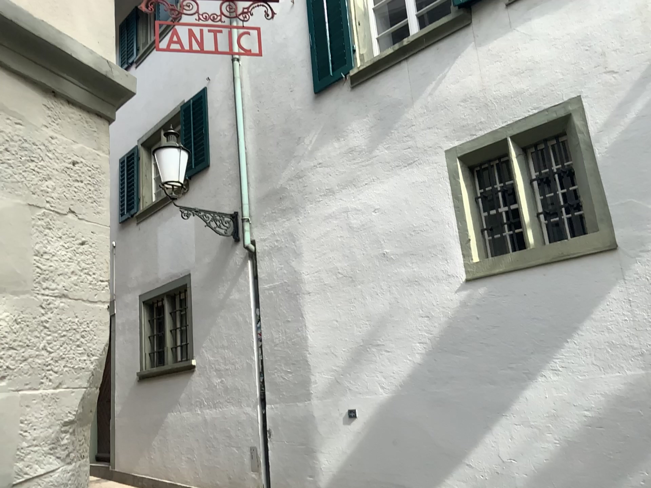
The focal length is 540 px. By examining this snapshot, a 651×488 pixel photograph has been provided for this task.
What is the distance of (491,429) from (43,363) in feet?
12.9

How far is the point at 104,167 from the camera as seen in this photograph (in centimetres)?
209

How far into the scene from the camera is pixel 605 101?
171 inches

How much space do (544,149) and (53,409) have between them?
4.26 m

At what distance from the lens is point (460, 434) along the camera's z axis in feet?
15.8

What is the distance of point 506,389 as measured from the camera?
15.0 feet

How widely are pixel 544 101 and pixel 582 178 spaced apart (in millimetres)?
778

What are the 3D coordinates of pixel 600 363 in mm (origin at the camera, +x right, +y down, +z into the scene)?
(2117, 902, 4105)

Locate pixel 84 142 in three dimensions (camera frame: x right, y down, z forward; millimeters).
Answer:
(-881, -380, 2025)

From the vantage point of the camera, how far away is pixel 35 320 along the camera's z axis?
1706mm

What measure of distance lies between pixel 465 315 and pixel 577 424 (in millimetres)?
1256

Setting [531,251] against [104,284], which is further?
[531,251]

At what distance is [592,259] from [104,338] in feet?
12.2

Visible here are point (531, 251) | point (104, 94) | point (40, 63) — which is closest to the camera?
point (40, 63)

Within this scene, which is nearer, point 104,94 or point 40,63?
point 40,63

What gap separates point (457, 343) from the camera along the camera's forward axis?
4961 millimetres

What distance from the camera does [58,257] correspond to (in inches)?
71.5

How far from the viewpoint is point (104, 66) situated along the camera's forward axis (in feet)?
6.78

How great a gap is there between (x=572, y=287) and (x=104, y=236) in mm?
3665

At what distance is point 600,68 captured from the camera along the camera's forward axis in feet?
14.4

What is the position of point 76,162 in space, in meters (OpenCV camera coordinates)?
(-0.88, -0.30, 1.96)

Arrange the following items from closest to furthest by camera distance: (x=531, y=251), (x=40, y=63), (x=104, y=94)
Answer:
1. (x=40, y=63)
2. (x=104, y=94)
3. (x=531, y=251)
